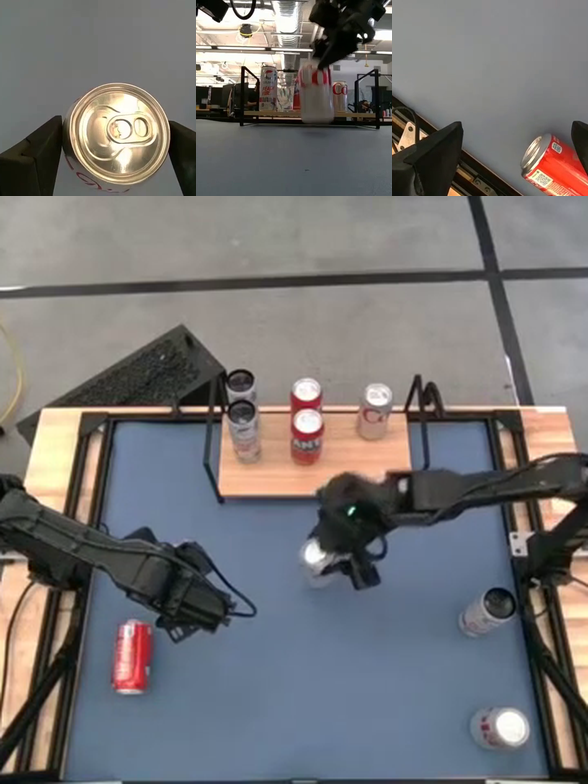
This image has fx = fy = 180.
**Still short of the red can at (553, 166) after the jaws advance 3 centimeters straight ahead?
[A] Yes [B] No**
A

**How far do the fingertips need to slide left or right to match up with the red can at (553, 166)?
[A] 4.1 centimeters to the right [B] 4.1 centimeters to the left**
A

